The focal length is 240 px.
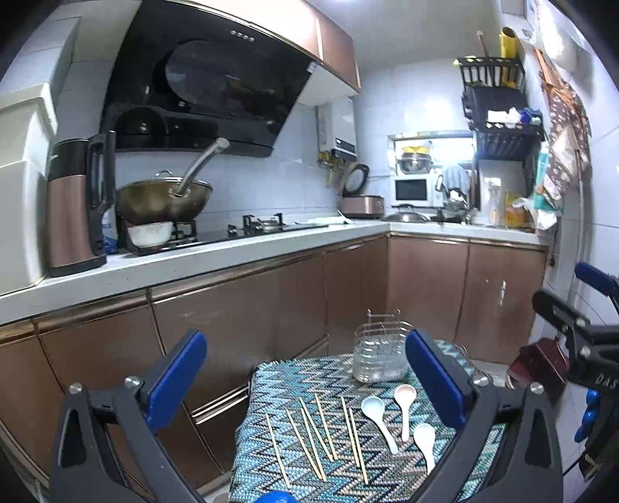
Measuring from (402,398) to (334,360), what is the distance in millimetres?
232

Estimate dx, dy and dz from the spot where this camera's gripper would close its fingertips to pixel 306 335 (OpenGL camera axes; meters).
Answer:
(-0.001, -0.213, -0.632)

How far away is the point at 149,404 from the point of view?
61 mm

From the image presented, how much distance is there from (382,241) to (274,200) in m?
0.65

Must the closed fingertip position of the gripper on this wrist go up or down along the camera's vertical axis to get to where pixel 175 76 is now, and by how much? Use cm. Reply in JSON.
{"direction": "up", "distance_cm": 61.6}

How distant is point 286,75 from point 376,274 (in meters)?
1.05

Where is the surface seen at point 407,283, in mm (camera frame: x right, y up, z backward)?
(553, -124, -1223)

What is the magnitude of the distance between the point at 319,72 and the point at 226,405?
4.839 feet

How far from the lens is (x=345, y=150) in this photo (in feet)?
5.24

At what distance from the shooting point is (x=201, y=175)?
3.200ft

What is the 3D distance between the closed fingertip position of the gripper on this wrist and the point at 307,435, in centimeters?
38.9

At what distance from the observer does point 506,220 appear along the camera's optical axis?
1.12 metres

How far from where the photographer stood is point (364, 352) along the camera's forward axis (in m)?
0.51

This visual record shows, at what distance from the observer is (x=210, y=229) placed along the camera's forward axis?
105.2cm

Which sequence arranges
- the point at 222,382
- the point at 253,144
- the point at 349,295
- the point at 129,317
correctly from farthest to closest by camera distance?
the point at 253,144, the point at 349,295, the point at 222,382, the point at 129,317

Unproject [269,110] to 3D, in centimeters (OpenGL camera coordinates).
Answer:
(-17.3, 69.0, -92.8)

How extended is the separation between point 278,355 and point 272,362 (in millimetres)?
34

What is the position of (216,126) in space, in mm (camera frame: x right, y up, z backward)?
(-389, 576, -851)

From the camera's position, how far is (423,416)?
0.38 meters

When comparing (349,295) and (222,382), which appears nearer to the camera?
(222,382)

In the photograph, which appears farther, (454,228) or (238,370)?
(454,228)

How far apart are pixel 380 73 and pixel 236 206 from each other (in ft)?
5.60

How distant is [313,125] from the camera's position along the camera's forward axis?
1.52 metres

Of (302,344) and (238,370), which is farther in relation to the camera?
(302,344)

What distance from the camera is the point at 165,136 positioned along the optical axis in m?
0.74

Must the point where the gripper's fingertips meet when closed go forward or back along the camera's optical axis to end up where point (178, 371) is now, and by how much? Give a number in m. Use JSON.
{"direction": "back", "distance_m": 0.045}

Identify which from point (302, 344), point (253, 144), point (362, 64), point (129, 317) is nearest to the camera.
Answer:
point (129, 317)
